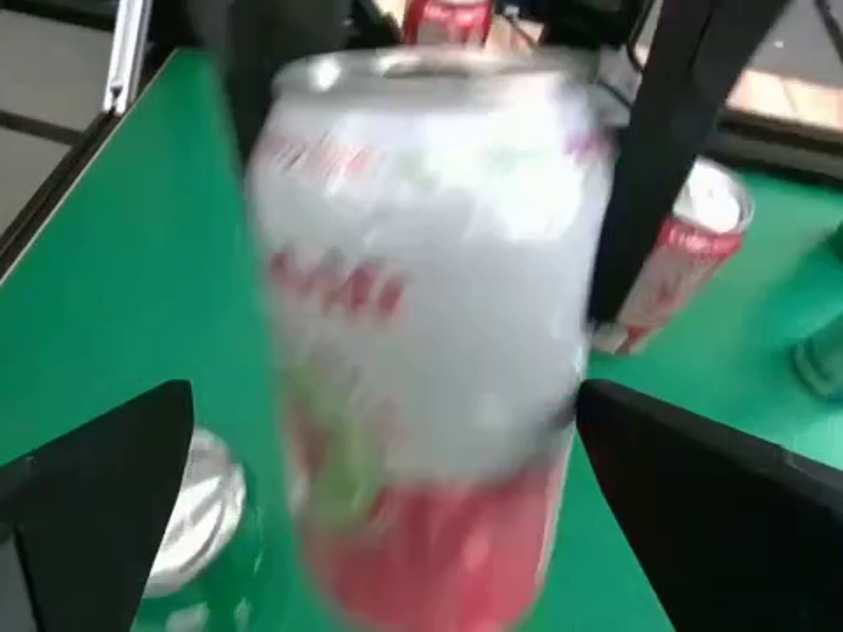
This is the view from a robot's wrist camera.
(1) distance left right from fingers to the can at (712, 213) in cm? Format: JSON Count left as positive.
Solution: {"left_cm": -18.2}
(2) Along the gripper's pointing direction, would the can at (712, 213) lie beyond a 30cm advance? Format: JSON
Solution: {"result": false}
